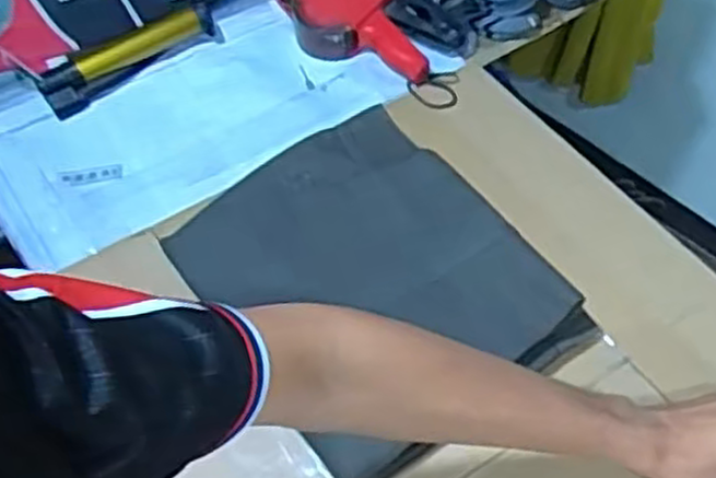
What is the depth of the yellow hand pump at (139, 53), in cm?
88.9
